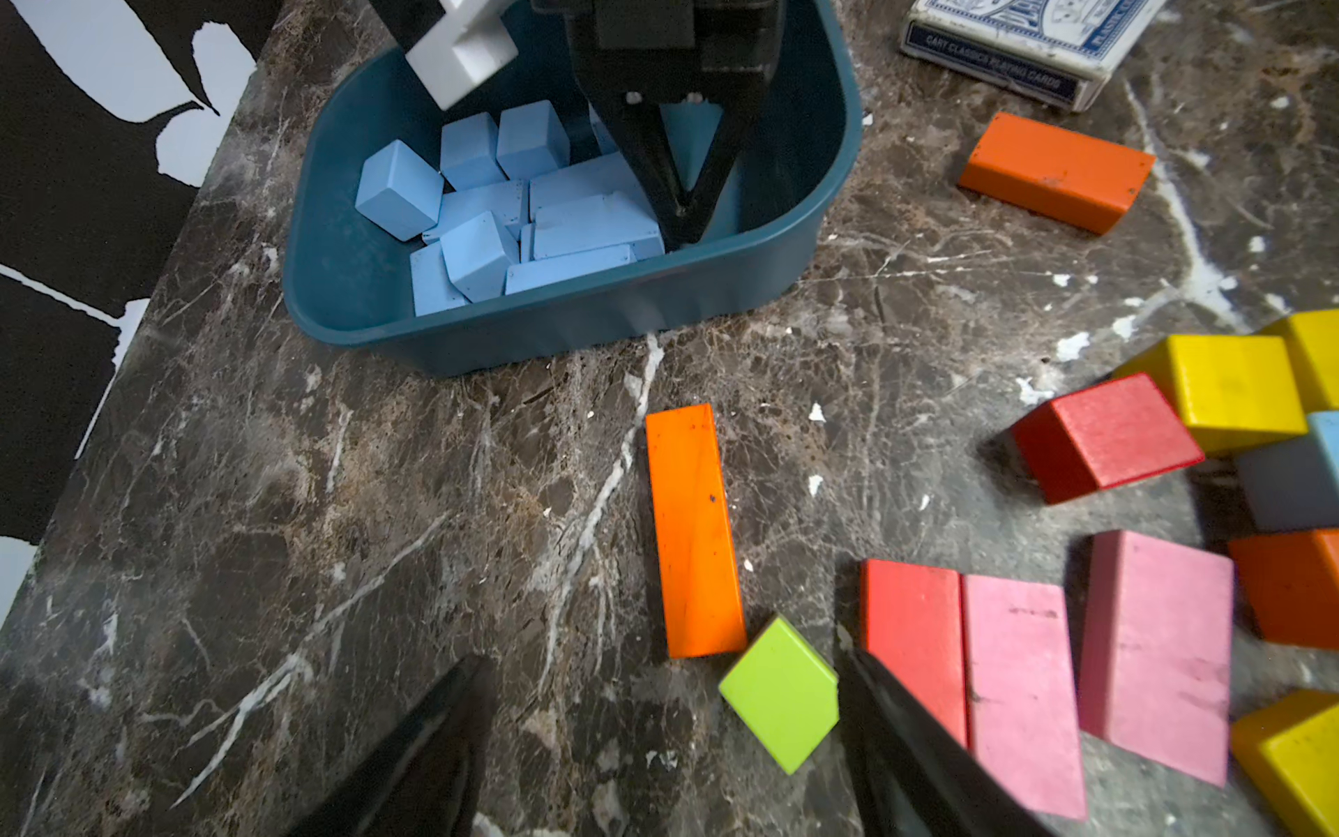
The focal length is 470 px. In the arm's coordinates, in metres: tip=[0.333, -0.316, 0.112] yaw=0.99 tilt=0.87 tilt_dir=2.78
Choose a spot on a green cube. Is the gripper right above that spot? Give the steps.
Green cube: at (778, 692)
Where the gripper would land: (715, 639)
Gap right in the picture ≈ 0.021 m
Gap up in the picture ≈ -0.014 m
Picture right, in the arm's axes = (cos(yaw), sin(yaw)) = (cos(0.99), sin(0.99)) = (0.549, 0.836)
Picture up, in the arm's axes = (-sin(yaw), cos(yaw)) = (-0.836, 0.549)
Move = gap right × picture right + gap up × picture up = 0.021 × (0.549, 0.836) + (-0.014) × (-0.836, 0.549) = (0.023, 0.010) m
Target = tip + move = (0.333, -0.316) + (0.023, 0.010) = (0.356, -0.306) m
Distance to move = √(0.023² + 0.010²) = 0.025 m
Lined up (within 0.02 m)? 0.025 ≥ 0.02, so no
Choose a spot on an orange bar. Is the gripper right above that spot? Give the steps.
Orange bar: at (692, 529)
Where the gripper would land: (715, 639)
Gap right in the picture ≈ -0.007 m
Gap up in the picture ≈ 0.036 m
Picture right, in the arm's axes = (cos(yaw), sin(yaw)) = (cos(0.99), sin(0.99)) = (0.549, 0.836)
Picture up, in the arm's axes = (-sin(yaw), cos(yaw)) = (-0.836, 0.549)
Move = gap right × picture right + gap up × picture up = -0.007 × (0.549, 0.836) + 0.036 × (-0.836, 0.549) = (-0.034, 0.014) m
Target = tip + move = (0.333, -0.316) + (-0.034, 0.014) = (0.299, -0.302) m
Distance to move = √((-0.034)² + 0.014²) = 0.037 m
Lined up (within 0.02 m)? 0.037 ≥ 0.02, so no
